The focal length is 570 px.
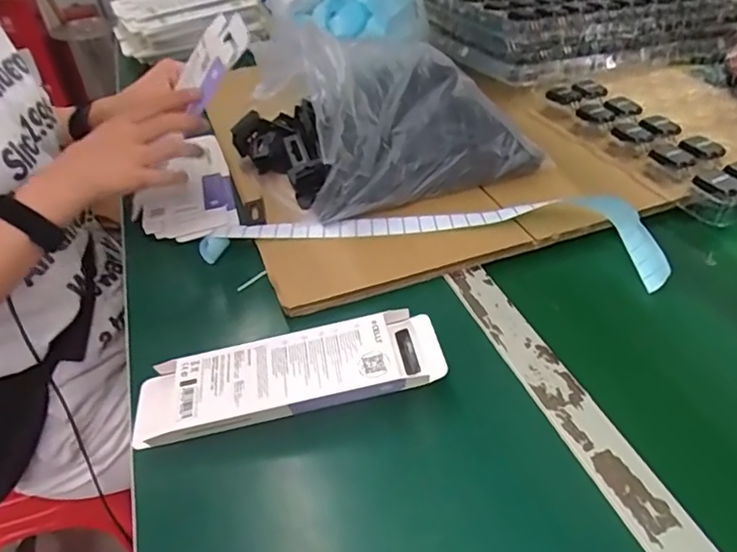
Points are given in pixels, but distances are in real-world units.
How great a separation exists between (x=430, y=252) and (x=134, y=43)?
2.724ft

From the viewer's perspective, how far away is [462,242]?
0.58m

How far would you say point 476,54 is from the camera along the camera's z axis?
2.917ft

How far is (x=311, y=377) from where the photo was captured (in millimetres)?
429

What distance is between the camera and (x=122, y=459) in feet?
2.35

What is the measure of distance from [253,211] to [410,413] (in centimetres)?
31.7

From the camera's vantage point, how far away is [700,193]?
2.096ft

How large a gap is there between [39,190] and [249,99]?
273 mm

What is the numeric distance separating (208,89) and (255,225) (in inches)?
5.72

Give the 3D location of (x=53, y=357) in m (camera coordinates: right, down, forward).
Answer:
(-0.343, 0.088, 0.623)

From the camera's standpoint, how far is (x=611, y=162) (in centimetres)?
68.9

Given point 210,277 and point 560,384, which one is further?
point 210,277

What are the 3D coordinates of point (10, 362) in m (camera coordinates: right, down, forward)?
(-0.373, 0.090, 0.595)

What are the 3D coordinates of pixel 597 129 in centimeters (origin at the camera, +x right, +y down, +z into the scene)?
(29.0, -18.6, 72.7)

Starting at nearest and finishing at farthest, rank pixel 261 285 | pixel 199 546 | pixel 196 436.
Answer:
pixel 199 546
pixel 196 436
pixel 261 285

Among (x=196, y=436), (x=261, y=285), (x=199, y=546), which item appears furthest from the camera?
(x=261, y=285)

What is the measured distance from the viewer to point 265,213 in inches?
24.49

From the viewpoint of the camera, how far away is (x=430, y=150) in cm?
61.2

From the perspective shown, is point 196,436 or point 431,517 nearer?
point 431,517

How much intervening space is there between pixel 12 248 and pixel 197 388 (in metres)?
0.24

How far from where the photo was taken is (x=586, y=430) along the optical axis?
1.385 ft

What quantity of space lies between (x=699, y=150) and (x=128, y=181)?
2.036 feet

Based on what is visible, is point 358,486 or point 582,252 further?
point 582,252
